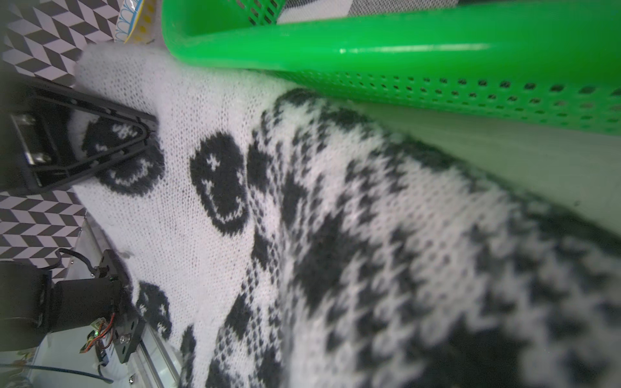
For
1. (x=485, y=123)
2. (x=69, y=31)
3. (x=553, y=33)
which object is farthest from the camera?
(x=69, y=31)

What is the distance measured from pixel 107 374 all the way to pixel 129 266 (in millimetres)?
237

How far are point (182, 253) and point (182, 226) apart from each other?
2.1 cm

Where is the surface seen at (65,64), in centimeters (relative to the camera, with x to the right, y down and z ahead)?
(-48.1, -23.9, 41.6)

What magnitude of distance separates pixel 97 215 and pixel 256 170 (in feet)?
0.572

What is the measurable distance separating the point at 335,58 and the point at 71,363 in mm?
597

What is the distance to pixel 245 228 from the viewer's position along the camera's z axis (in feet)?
0.469

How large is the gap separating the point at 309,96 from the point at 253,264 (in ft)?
0.326

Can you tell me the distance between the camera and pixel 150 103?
0.150 meters

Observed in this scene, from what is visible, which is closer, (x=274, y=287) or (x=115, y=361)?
(x=274, y=287)

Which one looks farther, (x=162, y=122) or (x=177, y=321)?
(x=177, y=321)

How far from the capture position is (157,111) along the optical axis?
150 mm

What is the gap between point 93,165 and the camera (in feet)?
0.506

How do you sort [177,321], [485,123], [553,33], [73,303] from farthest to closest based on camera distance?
[73,303] → [177,321] → [485,123] → [553,33]

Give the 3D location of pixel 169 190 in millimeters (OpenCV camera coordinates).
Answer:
(-109, -5, 161)

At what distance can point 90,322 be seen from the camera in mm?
298

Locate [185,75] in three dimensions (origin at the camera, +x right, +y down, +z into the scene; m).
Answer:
(-0.082, -0.072, 0.136)

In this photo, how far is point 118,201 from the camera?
176 millimetres

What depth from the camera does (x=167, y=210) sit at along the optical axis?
16.5 centimetres

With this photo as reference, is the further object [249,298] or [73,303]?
[73,303]

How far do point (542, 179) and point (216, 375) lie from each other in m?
0.221

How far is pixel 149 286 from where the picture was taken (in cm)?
19.8

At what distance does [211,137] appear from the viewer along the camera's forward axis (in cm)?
13.6
